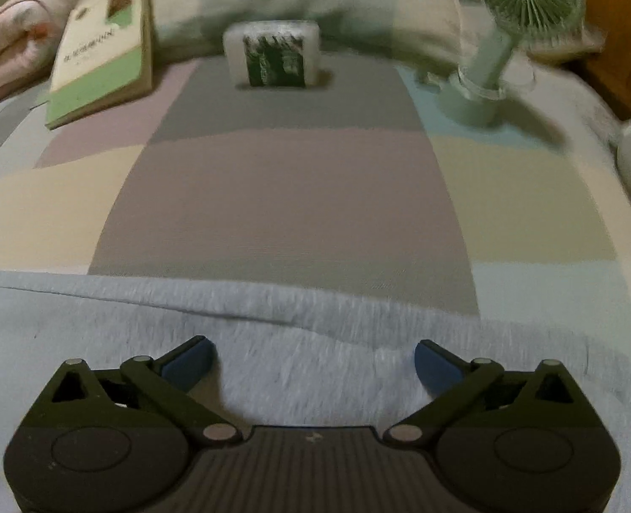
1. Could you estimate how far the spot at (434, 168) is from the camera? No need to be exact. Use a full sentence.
From the lens, the spot at (434, 168) is about 22 centimetres away.
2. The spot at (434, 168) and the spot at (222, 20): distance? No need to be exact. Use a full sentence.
The direct distance between the spot at (434, 168) and the spot at (222, 20) works out to 31 centimetres.
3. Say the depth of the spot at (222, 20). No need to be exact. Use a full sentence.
Seen from the camera, the spot at (222, 20) lies at a depth of 29 centimetres.
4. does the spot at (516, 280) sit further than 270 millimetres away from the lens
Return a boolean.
false
